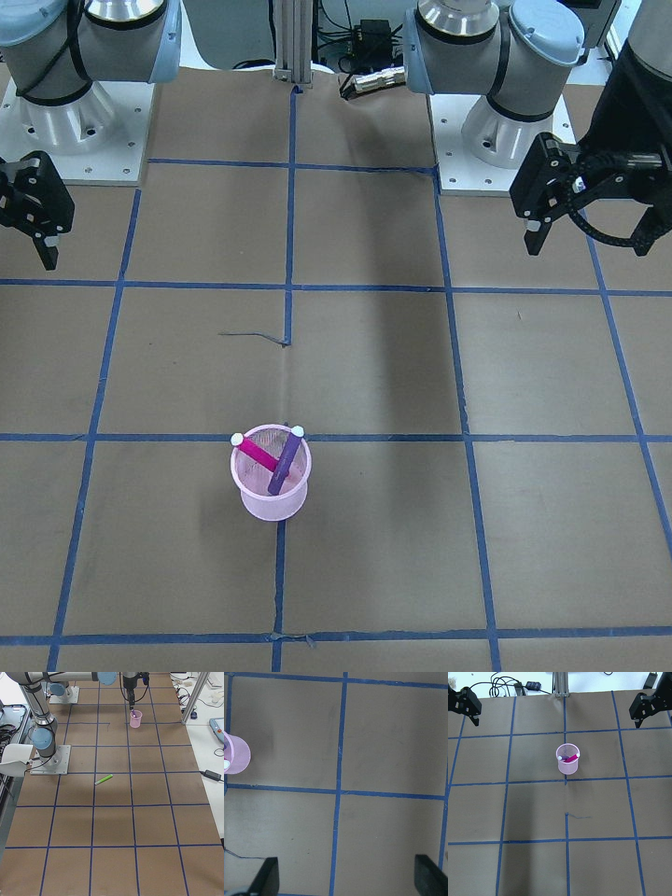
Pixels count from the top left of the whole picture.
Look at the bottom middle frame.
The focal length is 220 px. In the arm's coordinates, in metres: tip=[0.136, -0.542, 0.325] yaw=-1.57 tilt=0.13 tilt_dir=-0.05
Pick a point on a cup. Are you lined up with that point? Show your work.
Cup: pixel (240, 753)
Going straight down, the gripper lands at: (333, 809)
Offset right in the picture ≈ -0.175 m
Offset up in the picture ≈ 0.115 m
Picture right, in the arm's axes = (cos(yaw), sin(yaw)) = (cos(-1.57), sin(-1.57)) = (0.001, -1.000)
Picture up, in the arm's axes = (-sin(yaw), cos(yaw)) = (1.000, 0.001)
Move = offset right × picture right + offset up × picture up = -0.175 × (0.001, -1.000) + 0.115 × (1.000, 0.001) = (0.115, 0.175) m
Target = tip + move = (0.136, -0.542) + (0.115, 0.175) = (0.251, -0.367) m
Distance to move = √(0.115² + 0.175²) = 0.209 m
Lined up (within 0.02 m)? 0.209 ≥ 0.02, so no
